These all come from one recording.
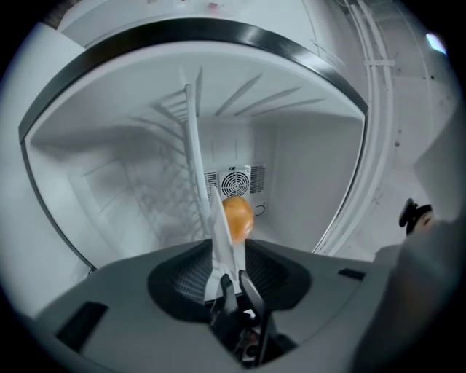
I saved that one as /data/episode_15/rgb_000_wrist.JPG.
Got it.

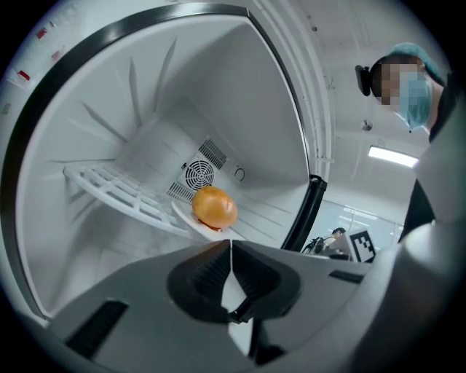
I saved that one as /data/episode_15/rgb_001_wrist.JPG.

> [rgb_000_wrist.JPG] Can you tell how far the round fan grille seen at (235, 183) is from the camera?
~30.4 centimetres
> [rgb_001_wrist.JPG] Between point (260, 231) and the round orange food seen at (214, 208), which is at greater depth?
point (260, 231)
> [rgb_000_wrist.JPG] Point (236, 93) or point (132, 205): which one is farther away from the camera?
point (132, 205)
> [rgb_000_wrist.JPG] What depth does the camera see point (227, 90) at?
~8.3 centimetres
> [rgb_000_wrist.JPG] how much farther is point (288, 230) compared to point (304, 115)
~14.1 centimetres
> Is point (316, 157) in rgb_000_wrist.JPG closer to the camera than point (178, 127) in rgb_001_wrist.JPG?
yep
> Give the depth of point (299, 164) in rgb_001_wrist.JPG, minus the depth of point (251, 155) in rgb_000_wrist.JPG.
-4.8 centimetres
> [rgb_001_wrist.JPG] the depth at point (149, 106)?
~12.1 centimetres
